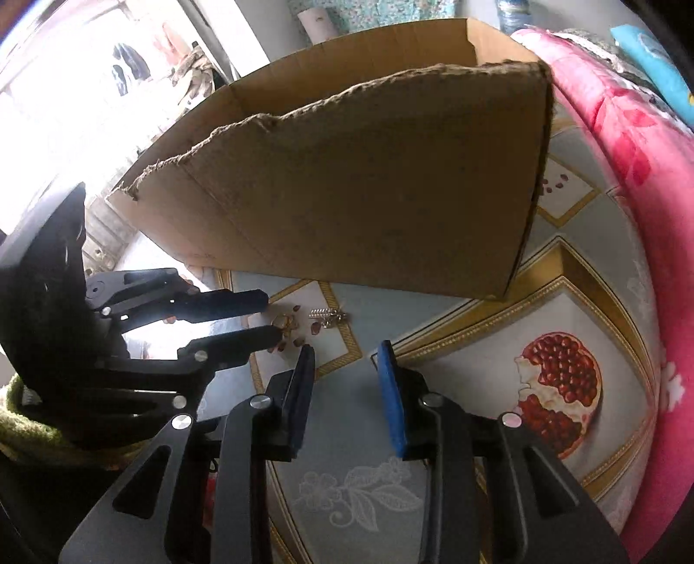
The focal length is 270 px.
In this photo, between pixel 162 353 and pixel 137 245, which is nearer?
pixel 162 353

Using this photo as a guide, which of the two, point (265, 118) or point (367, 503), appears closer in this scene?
point (265, 118)

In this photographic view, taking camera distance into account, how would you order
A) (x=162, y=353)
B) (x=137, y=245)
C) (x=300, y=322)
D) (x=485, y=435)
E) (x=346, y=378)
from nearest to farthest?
(x=485, y=435), (x=346, y=378), (x=300, y=322), (x=162, y=353), (x=137, y=245)

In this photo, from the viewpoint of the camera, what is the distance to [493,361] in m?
0.109

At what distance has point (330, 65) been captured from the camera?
0.209m

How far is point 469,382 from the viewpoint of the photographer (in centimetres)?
10.9

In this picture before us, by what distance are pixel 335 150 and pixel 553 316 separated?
0.417 ft

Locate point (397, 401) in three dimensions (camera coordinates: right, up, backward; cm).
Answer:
(1.7, -3.7, -8.0)

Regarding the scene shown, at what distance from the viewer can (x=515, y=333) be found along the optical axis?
0.111 metres

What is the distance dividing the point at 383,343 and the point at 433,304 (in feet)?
0.127

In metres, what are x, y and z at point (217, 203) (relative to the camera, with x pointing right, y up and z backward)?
(-0.064, 0.042, -0.119)

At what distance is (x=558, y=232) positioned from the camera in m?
0.123

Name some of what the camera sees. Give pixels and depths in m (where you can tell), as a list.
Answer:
- pink quilt [629, 143]
- ring [282, 322]
- small silver earring [325, 316]: 0.156 m

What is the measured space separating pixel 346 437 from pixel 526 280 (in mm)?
124

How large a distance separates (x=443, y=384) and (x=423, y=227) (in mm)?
72

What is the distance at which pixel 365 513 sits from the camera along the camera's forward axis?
0.091 metres

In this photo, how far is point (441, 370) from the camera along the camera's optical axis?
0.385 ft

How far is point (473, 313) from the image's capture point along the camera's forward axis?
0.411 feet
